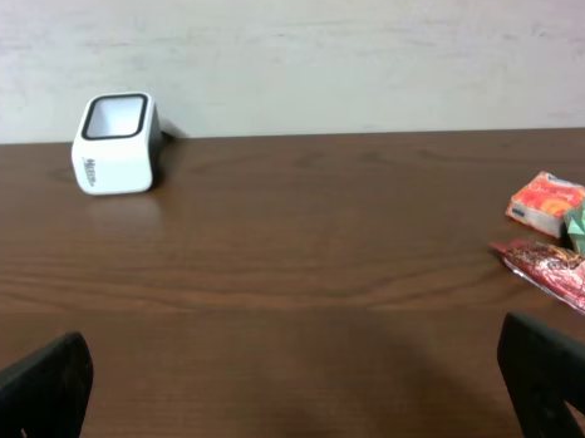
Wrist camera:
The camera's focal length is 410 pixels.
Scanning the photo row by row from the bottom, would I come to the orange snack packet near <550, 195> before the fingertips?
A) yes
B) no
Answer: B
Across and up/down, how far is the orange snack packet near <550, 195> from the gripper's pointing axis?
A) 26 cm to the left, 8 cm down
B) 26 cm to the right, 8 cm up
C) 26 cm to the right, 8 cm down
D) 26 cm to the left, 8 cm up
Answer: C
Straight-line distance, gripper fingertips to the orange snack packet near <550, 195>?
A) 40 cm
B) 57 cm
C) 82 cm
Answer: A
